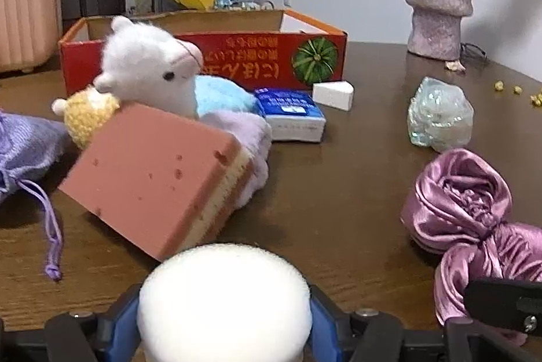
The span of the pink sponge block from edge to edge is 7.0 cm.
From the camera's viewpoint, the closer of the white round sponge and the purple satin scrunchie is the white round sponge.
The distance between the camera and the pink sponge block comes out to 21.0 cm.
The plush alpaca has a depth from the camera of 24.6 cm.
